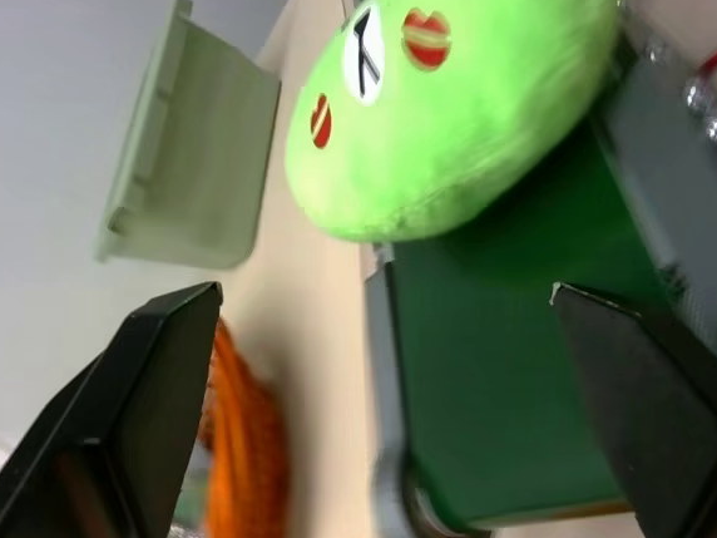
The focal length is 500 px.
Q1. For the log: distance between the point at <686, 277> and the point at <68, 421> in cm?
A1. 11.1 cm

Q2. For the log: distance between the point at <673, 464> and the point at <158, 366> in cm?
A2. 7.3 cm

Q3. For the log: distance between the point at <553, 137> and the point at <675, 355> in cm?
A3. 6.5 cm

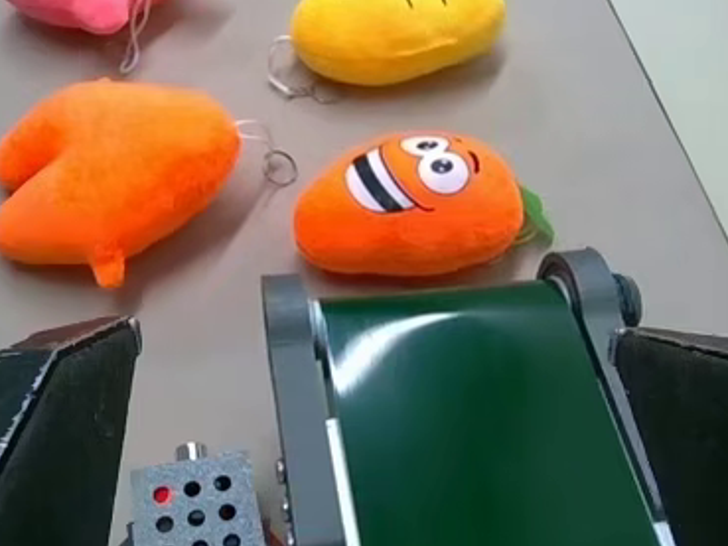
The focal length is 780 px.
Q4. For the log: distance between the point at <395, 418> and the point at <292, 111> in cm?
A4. 19.6 cm

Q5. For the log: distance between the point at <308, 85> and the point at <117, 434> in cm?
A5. 31.6 cm

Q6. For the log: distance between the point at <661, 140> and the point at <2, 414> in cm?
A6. 37.6 cm

